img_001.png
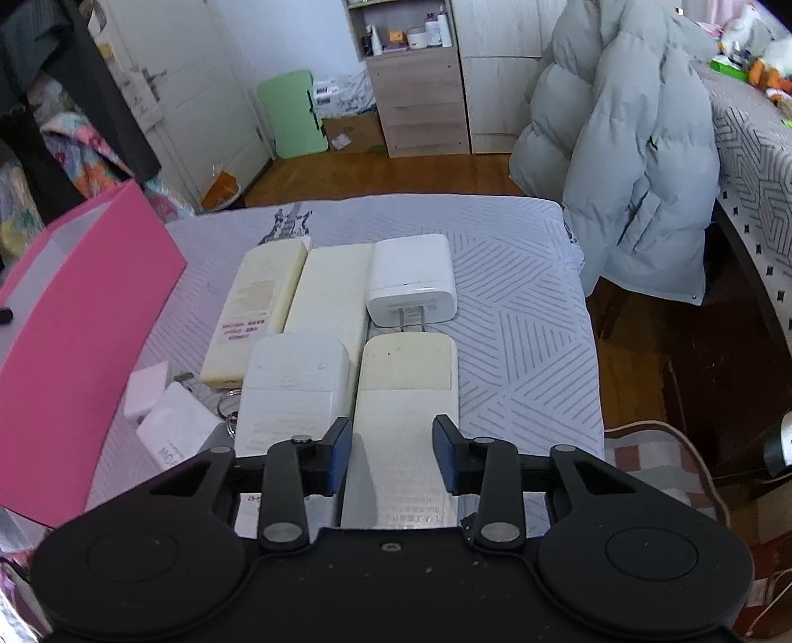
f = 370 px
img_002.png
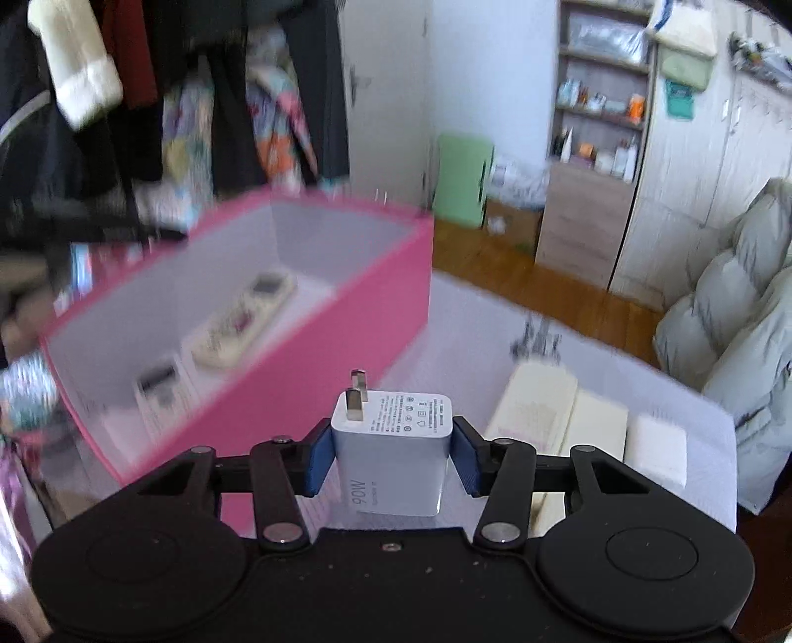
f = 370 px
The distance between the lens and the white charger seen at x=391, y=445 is 0.118m.
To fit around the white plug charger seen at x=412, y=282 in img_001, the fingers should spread 0.053m.
